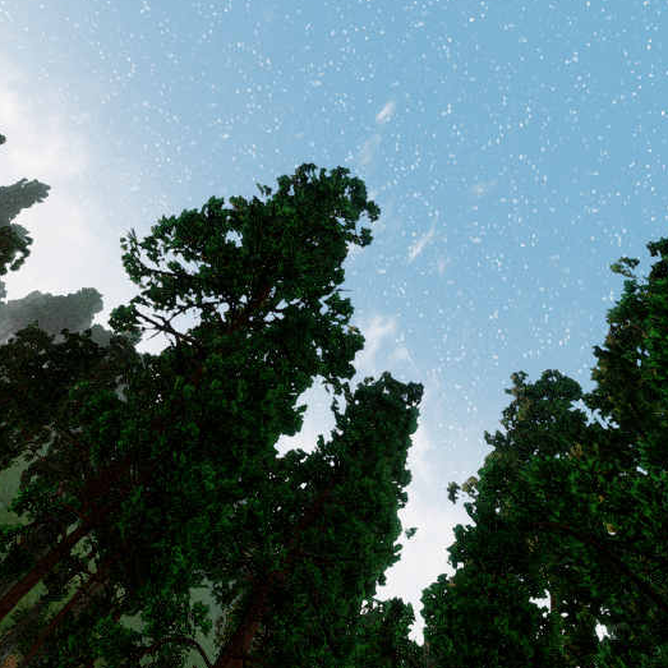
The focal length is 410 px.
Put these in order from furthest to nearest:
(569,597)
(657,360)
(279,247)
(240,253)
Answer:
(569,597) → (240,253) → (279,247) → (657,360)

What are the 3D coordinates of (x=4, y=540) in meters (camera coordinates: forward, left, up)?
(16.96, 13.80, -8.55)

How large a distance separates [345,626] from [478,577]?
27.2 m

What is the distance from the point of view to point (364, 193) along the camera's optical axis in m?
45.5

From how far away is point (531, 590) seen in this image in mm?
16591

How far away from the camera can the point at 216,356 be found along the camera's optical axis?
21514 millimetres

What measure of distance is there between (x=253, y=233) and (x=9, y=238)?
135 feet

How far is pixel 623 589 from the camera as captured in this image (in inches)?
564

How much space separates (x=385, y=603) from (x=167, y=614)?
11360mm

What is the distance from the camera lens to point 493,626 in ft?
49.4

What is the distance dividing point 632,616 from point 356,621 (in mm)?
23139

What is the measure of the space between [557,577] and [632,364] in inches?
1133

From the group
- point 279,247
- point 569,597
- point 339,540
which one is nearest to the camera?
point 339,540

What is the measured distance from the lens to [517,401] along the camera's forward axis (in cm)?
6624

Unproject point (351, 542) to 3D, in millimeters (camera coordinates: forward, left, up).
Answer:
(19018, -708, -9207)

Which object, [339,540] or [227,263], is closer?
[339,540]

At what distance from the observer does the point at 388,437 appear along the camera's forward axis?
984 inches

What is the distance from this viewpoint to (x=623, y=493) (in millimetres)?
15630

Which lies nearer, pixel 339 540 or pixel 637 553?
pixel 637 553

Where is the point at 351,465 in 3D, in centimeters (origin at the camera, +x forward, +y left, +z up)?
(2310, -88, -712)

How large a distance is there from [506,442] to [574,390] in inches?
479

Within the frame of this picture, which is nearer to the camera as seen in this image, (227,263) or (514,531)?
(514,531)

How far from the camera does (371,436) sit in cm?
2571
